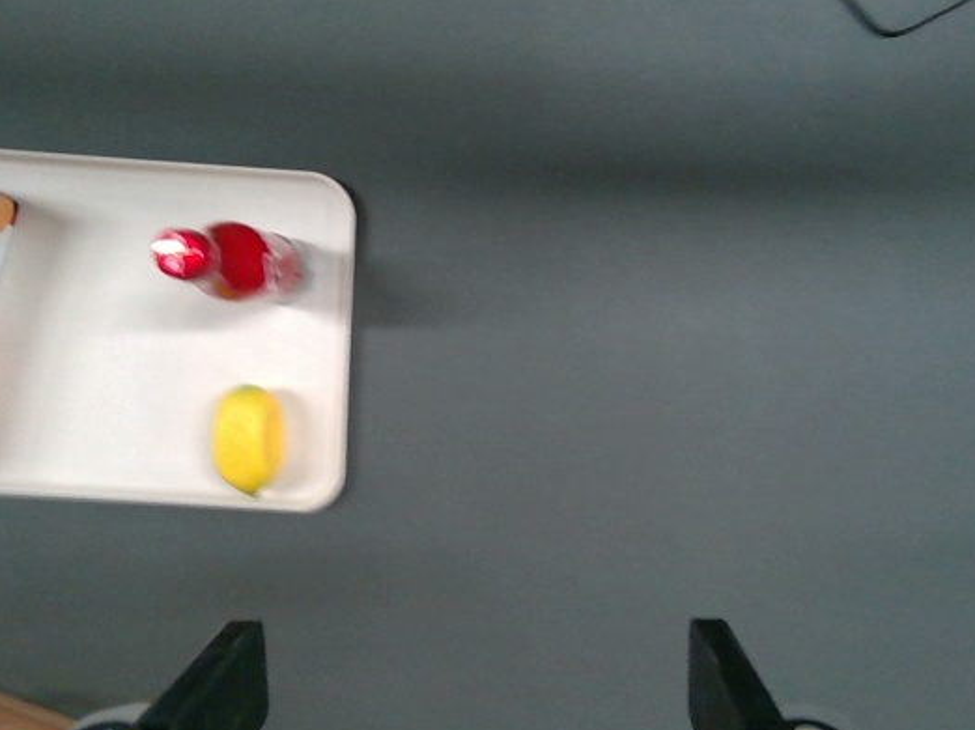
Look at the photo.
Prompt: Determine the 3D coordinates of the bottle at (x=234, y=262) in the camera frame, defined as x forward, y right, z up, and express them in cm.
Response: (45.4, -17.7, 7.8)

